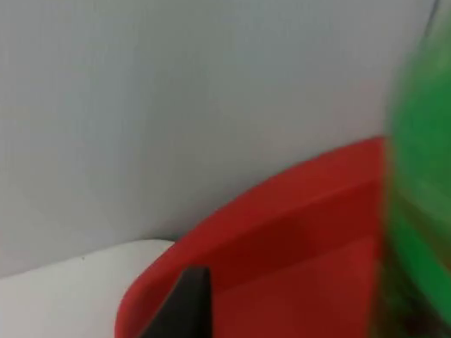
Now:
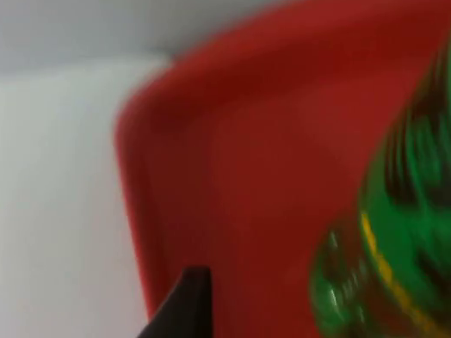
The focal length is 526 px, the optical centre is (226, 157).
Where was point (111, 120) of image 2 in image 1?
[111, 312]
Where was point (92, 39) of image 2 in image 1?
[93, 233]
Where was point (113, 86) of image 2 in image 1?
[112, 274]
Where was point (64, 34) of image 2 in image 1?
[67, 232]
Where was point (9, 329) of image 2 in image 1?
out of view
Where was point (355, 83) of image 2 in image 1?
[353, 251]
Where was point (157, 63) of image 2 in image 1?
[157, 247]
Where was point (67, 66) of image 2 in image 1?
[66, 260]
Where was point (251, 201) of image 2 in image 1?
out of view
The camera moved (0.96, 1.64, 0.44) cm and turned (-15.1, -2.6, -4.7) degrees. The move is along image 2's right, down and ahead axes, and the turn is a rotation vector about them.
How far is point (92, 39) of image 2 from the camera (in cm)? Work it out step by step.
Match in image 1: (93, 233)
Lens distortion: small
Corrected for the turn = (93, 233) rotated by (15.1, 2.6, 4.7) degrees = (118, 84)
Disparity in y = 84 - 39 = 45 px
Pixels from centre = 84 - 157 = -73 px
Depth = (focal length * move down - pixels from centre * move ahead) / disparity = (526 * 1.64 - (-73) * 0.44) / 45 = (862.64 - (-32.12)) / 45 = 894.76 / 45 = 19.9 cm
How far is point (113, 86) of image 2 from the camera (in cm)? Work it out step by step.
Match in image 1: (112, 274)
Lens distortion: small
Corrected for the turn = (112, 274) rotated by (15.1, 2.6, 4.7) degrees = (136, 125)
Disparity in y = 125 - 86 = 39 px
Pixels from centre = 125 - 157 = -32 px
Depth = (focal length * move down - pixels from centre * move ahead) / disparity = (526 * 1.64 - (-32) * 0.44) / 39 = (862.64 - (-14.08)) / 39 = 876.72 / 39 = 22.5 cm
